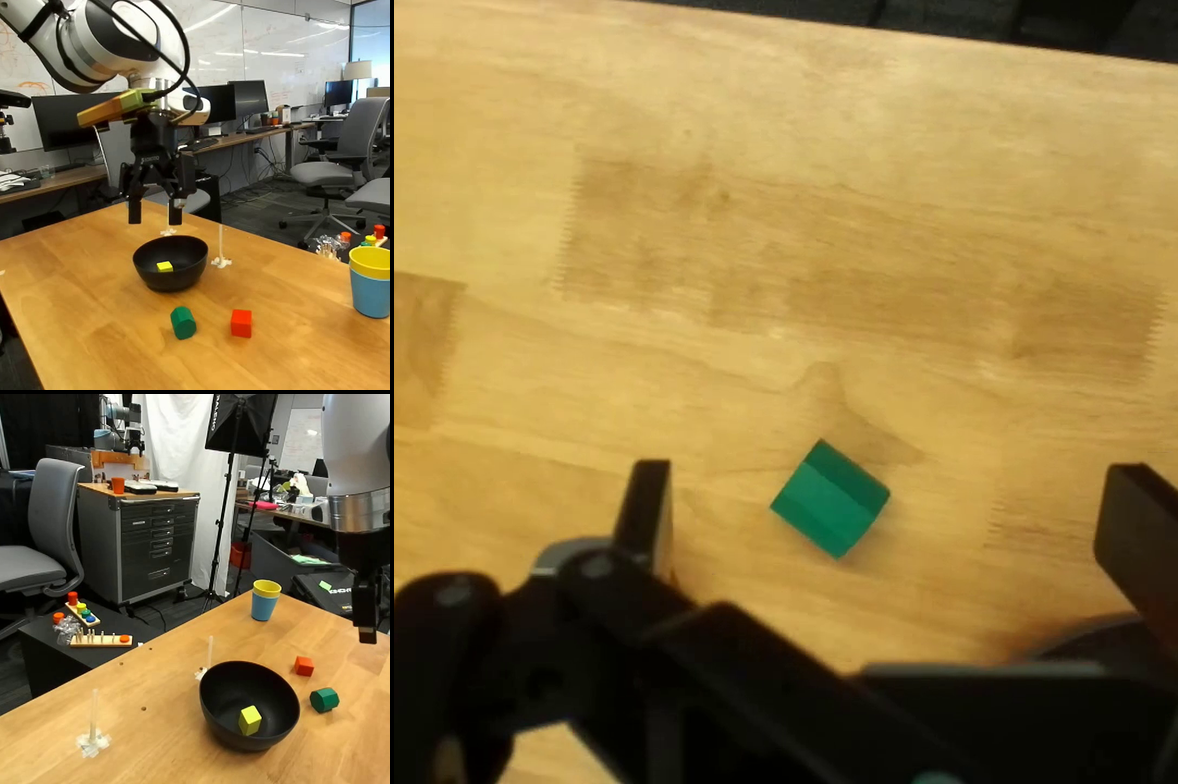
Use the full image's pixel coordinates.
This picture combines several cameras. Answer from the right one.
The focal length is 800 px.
(1) For this image, determine the depth of the bowl there @ (1082, 642). I need it in centimetres.
Solution: 34.2 centimeters, roughly.
(2) For this image, determine the depth of the green block @ (830, 499). I need it in centimetres.
Solution: 33.1 centimeters, roughly.
(3) The green block @ (830, 499) width? I need it in centimetres.
Solution: My estimate is 3.9 centimeters.
(4) How distant is the green block @ (830, 499) from the bowl there @ (1082, 642)? I need it in centimetres.
Solution: Looks like 12.7 centimeters.
